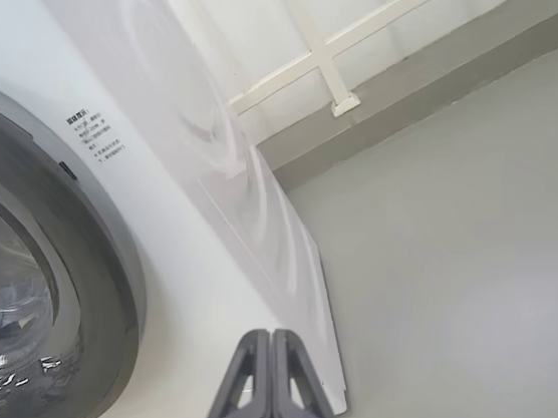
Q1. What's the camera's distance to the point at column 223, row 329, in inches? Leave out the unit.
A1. 21.3

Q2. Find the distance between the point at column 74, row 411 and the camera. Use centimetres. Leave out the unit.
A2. 53.4

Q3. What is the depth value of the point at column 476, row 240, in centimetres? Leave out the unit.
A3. 81.5

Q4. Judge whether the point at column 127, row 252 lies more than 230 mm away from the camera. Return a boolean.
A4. true

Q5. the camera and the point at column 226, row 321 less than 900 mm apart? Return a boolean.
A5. true

